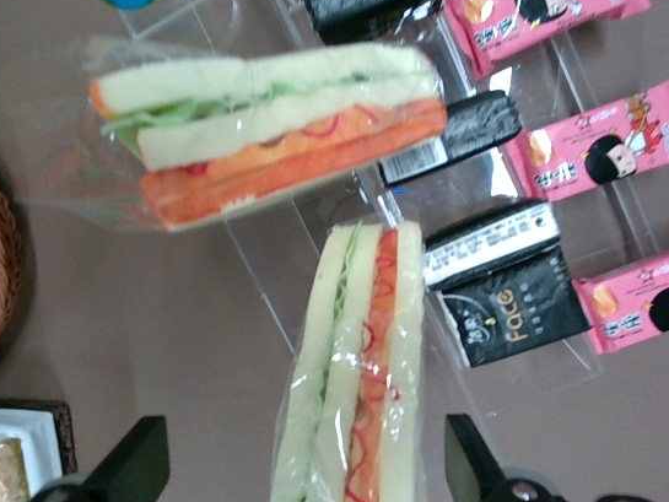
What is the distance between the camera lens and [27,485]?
1.356ft

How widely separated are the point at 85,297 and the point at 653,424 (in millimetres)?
511

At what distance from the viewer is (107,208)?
424mm

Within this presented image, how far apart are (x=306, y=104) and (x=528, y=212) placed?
0.419ft

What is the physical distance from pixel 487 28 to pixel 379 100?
0.152 m

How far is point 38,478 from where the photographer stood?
41.5cm

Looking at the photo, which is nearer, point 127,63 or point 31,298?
point 127,63

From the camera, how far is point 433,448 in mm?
414

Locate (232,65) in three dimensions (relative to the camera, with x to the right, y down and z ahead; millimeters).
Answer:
(-35, -63, 162)

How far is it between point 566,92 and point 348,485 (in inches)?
12.99

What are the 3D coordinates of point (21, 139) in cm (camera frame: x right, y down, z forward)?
(-28.0, -10.0, 42.4)

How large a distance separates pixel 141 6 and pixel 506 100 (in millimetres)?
190

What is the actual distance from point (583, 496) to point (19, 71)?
618mm

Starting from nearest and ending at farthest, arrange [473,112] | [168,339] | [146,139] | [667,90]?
[146,139], [473,112], [667,90], [168,339]

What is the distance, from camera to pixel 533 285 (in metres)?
0.263

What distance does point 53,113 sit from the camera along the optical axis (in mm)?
416

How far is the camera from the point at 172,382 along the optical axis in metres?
0.440

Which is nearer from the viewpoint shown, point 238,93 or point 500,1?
point 238,93

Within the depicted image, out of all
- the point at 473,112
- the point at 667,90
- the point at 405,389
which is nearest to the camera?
the point at 405,389

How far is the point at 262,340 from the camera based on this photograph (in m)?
0.423

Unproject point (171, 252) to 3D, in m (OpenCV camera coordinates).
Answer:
(-0.145, 0.001, 0.421)

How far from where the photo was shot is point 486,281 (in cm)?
26.8

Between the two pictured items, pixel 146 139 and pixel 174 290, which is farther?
pixel 174 290
